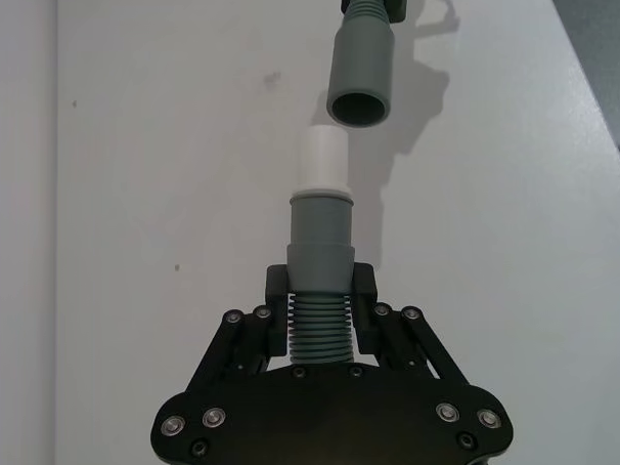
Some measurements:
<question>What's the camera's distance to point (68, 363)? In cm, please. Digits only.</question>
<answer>31.6</answer>
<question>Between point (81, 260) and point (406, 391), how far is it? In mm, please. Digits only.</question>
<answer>331</answer>
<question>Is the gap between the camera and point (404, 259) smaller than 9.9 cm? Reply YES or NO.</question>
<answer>NO.</answer>
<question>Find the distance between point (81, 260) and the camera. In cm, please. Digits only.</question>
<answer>34.9</answer>
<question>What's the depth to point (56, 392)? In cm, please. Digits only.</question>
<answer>31.0</answer>
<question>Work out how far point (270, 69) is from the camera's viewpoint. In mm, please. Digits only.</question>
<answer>340</answer>
